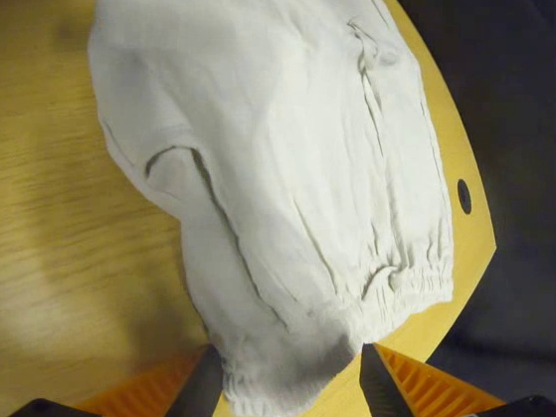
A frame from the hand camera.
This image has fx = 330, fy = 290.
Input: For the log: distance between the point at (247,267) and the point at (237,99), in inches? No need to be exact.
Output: 4 in
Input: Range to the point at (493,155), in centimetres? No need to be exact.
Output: 46 cm
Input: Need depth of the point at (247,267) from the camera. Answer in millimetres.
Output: 140 mm
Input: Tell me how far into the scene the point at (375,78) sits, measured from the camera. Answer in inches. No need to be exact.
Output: 11 in
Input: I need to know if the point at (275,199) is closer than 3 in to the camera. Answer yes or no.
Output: no
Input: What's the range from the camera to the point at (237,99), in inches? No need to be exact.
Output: 6 in
